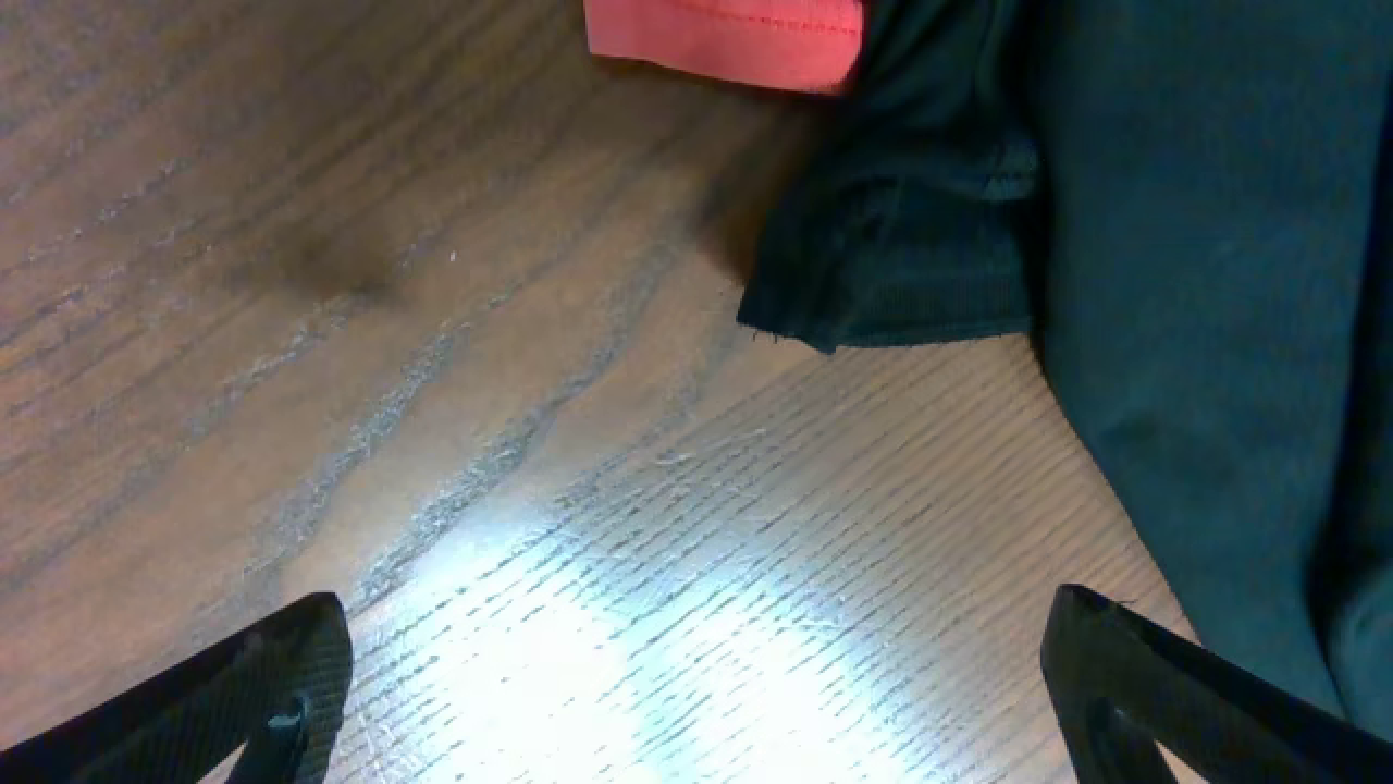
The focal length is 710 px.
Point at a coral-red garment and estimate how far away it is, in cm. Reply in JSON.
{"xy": [780, 44], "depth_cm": 14.0}
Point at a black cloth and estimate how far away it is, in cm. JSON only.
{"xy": [1202, 105], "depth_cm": 14.3}
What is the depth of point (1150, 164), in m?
0.146
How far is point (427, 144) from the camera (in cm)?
14.5
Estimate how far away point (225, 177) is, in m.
0.140
